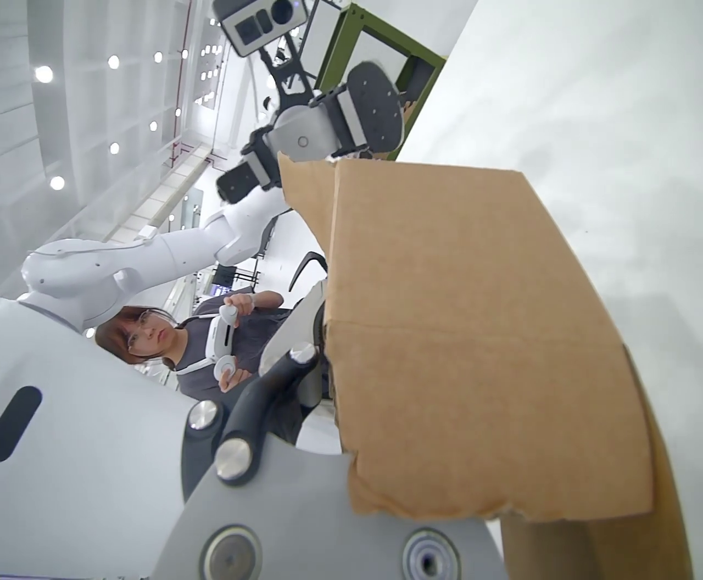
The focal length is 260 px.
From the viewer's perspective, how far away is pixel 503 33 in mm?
352

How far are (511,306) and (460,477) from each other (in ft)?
0.143

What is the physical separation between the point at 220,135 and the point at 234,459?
25.261ft

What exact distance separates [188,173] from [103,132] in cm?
175.3

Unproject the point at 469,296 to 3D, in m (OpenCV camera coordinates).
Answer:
(0.035, 0.006, 0.069)

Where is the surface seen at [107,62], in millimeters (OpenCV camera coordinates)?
(-3869, -3489, 3934)

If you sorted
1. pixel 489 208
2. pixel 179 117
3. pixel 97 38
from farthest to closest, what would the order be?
pixel 179 117 > pixel 97 38 > pixel 489 208

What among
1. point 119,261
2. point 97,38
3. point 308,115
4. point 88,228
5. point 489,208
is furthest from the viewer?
point 88,228

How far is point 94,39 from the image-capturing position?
140.55 inches

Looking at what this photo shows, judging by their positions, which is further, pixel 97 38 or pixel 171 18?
pixel 171 18

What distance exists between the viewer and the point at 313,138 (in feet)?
0.732

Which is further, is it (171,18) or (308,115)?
(171,18)

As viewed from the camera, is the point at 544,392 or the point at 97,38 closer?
the point at 544,392

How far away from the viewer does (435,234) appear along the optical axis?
0.084 meters

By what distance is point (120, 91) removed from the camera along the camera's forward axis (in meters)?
4.399

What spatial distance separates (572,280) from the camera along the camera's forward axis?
71 mm

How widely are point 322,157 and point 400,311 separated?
0.664 ft

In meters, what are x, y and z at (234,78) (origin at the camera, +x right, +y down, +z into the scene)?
(-2.428, -4.460, 5.782)

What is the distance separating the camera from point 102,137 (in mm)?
4328

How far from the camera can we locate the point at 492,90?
1.172ft

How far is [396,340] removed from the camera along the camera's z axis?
61 mm

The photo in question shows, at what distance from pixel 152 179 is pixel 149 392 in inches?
277.71

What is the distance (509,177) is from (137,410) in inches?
16.46
